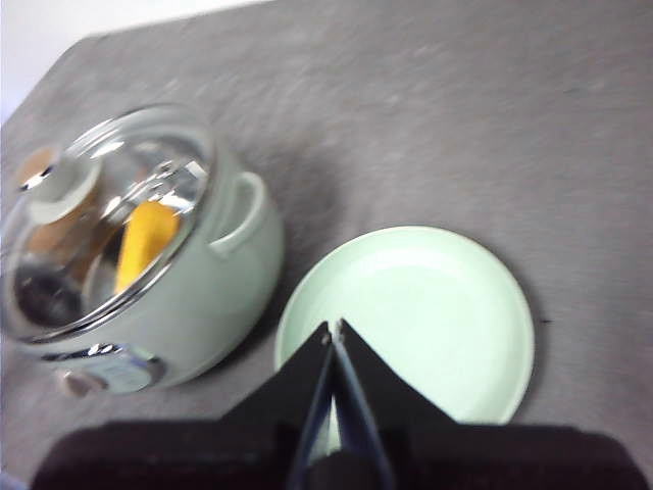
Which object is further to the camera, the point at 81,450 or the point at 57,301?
the point at 57,301

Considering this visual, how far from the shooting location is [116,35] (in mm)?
992

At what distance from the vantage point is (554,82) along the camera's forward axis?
46.9 cm

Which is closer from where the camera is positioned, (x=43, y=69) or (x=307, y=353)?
(x=307, y=353)

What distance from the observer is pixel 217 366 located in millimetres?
437

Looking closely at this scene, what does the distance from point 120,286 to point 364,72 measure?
1.283 feet

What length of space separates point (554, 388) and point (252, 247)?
0.824 feet

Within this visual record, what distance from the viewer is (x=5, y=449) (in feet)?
1.564

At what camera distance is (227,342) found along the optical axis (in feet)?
1.301

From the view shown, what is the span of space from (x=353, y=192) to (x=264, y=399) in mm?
416

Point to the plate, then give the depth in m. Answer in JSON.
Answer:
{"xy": [409, 323], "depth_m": 0.382}

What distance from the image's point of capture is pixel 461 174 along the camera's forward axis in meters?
0.451

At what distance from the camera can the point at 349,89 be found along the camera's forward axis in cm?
58.8

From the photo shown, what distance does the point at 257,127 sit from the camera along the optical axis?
61.6 centimetres

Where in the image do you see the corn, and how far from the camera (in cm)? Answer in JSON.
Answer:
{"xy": [143, 246], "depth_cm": 42.4}

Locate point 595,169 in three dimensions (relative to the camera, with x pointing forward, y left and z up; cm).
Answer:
(39.9, -22.5, 6.4)

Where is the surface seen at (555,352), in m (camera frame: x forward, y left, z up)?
(0.334, -0.160, -0.079)

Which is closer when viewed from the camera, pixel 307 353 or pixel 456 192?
pixel 307 353

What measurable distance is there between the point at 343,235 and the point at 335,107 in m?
0.199
